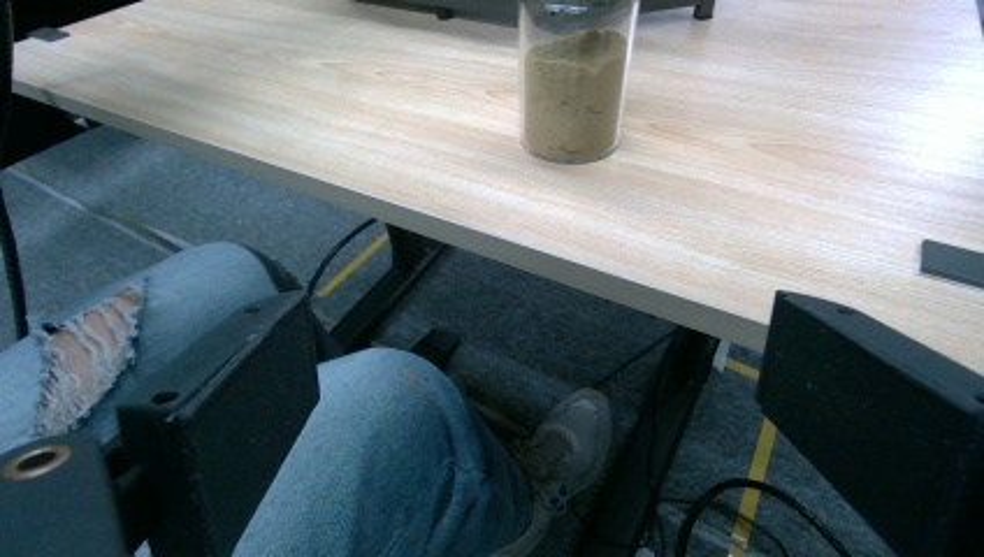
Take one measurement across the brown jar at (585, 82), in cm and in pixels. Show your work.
True span ≈ 4.8 cm
Opposite edges: (521, 82), (625, 82)
Span in the image = 625 − 521 = 104 px
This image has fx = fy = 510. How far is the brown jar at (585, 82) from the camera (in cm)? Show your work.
Depth = focal length × true span / span in the image = 510 × 4.8 / 104 = 23.5 cm
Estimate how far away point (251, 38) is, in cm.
42.2
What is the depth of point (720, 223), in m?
0.21
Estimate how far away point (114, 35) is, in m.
0.45
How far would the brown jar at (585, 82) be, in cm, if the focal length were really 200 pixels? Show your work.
Depth = focal length × true span / span in the image = 200 × 4.8 / 104 = 9.2 cm
